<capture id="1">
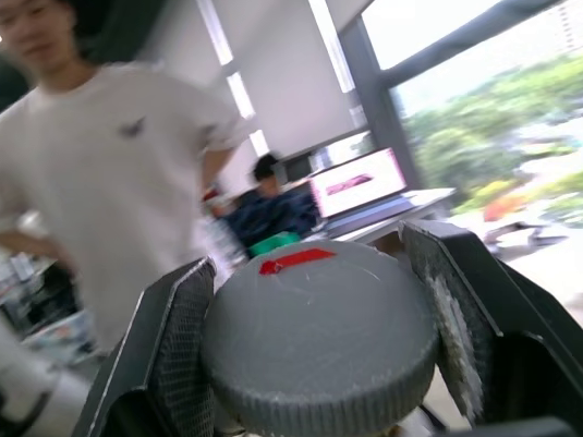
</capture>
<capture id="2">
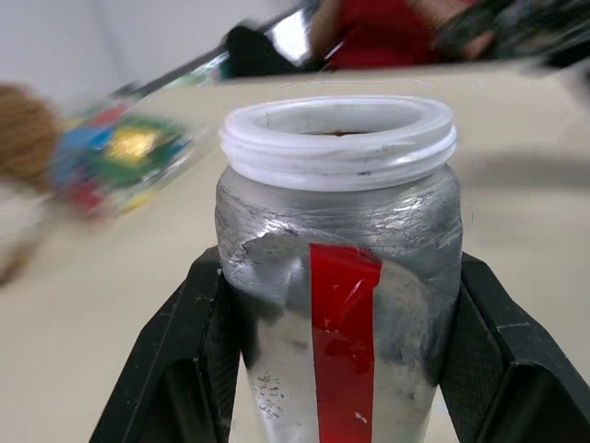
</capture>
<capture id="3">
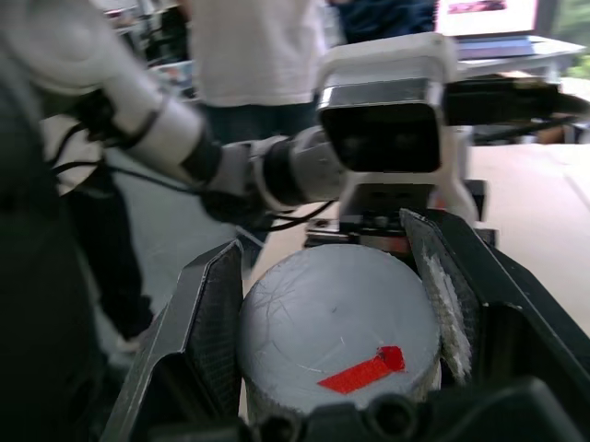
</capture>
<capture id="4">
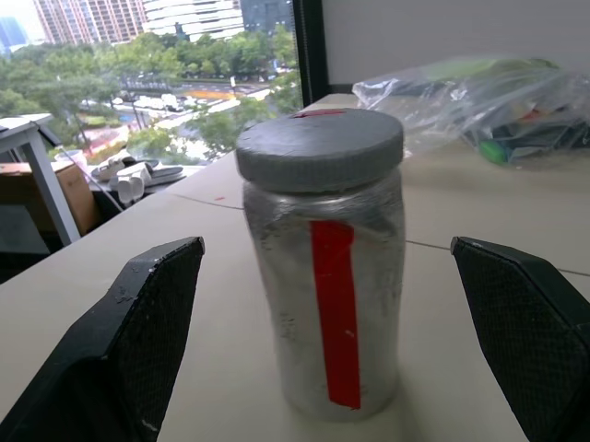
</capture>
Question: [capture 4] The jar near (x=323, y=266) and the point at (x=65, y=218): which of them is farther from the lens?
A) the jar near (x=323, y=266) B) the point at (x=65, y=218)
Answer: B

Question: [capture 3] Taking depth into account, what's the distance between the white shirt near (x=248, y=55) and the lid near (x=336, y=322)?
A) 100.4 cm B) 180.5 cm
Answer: A

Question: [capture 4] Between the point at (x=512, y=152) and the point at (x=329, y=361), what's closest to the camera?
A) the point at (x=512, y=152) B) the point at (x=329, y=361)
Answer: B

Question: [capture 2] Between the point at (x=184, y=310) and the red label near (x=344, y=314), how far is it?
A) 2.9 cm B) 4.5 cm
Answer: A

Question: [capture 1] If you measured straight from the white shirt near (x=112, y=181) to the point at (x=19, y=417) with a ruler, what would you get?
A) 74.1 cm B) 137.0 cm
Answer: A

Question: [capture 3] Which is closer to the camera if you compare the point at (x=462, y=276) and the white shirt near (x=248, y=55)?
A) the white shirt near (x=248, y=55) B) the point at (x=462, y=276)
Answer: B

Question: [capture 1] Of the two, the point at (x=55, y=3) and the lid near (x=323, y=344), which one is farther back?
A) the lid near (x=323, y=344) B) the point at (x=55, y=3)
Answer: B

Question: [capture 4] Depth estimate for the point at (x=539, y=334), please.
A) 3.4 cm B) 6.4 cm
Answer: B

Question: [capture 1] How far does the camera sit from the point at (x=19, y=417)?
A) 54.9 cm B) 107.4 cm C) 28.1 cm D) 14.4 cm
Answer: C

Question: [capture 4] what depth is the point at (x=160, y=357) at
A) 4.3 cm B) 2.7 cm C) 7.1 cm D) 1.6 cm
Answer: C

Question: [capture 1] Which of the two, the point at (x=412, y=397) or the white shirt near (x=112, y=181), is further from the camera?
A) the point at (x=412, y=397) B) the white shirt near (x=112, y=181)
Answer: B

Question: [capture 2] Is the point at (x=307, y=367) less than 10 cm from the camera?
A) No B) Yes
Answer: B

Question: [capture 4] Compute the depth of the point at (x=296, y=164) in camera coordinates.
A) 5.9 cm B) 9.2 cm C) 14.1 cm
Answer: B

